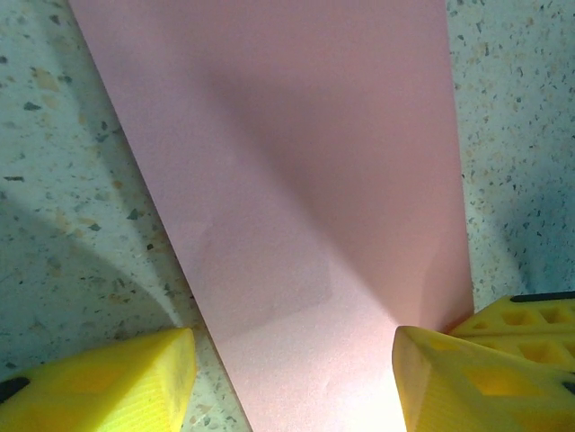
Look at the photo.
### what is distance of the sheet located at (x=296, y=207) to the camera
About 0.102 m.

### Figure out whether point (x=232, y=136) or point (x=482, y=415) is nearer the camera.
That's point (x=482, y=415).

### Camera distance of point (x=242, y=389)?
About 0.103 m from the camera.

